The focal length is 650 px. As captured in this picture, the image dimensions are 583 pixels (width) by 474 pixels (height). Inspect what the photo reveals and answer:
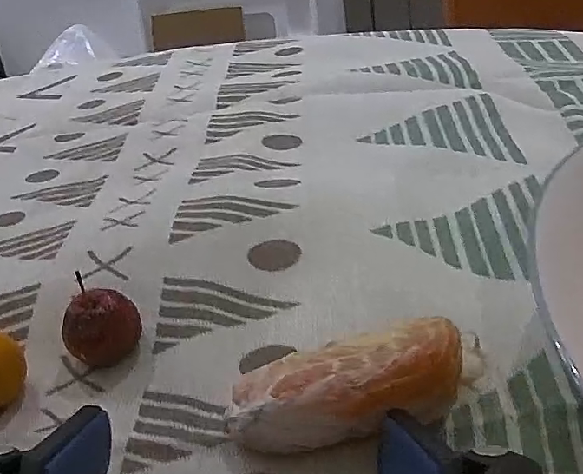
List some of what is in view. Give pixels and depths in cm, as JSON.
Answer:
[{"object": "wrinkled red apple", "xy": [101, 327], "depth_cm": 19.8}, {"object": "patterned tablecloth", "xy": [225, 178], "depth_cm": 28.5}]

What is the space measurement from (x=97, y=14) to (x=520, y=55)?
154.4 centimetres

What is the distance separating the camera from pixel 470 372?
18.3 cm

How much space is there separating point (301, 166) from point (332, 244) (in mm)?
63

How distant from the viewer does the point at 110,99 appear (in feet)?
1.338

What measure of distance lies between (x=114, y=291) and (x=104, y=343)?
0.018m

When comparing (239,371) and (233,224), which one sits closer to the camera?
(239,371)

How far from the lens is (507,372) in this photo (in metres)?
0.182

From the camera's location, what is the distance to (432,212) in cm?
25.0

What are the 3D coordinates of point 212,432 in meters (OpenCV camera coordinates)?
(-0.022, 0.056, 0.179)

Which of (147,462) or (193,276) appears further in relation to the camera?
(193,276)

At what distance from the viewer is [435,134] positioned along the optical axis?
0.304 m

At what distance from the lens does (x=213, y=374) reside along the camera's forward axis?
198 mm

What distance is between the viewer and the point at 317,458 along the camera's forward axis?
0.547 feet

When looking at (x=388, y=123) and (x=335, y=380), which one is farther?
(x=388, y=123)

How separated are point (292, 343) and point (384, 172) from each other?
103mm

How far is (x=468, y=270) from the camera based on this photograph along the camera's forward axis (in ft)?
0.724

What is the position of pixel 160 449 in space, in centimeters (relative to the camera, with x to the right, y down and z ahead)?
(-3.7, 6.1, 17.6)
